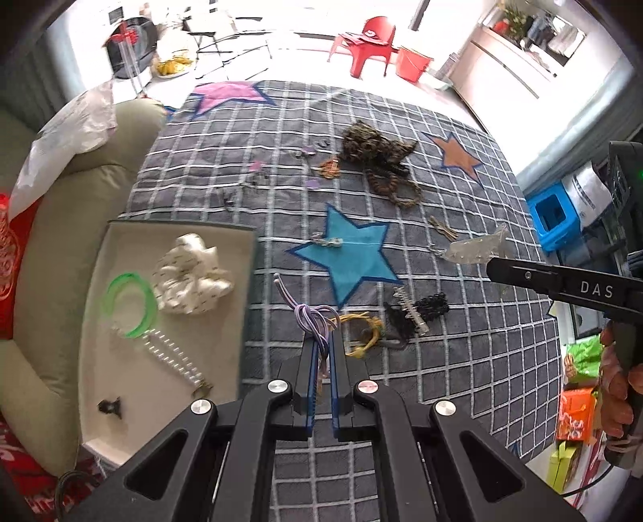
> How far apart are the spot at pixel (266, 184) and the spot at pixel (170, 157) in real space, point to point?
approx. 0.173 m
> How far back from the lens is the spot at pixel (232, 149)?
approx. 0.321 m
> Is the spot at pixel (360, 418) less than 0.1 m away from where the picture was taken?
yes
> Who's farther from the camera here, the spot at pixel (333, 340) or the spot at pixel (266, 184)?
the spot at pixel (266, 184)
> Distance of the spot at pixel (170, 157) from the lens?
approx. 0.301 m
> Can you tell me whether the spot at pixel (247, 255) or the spot at pixel (362, 406) is closer to the camera?
the spot at pixel (362, 406)
> Straight-line distance, the spot at pixel (232, 149) to the spot at pixel (360, 418)?
approx. 0.375 m
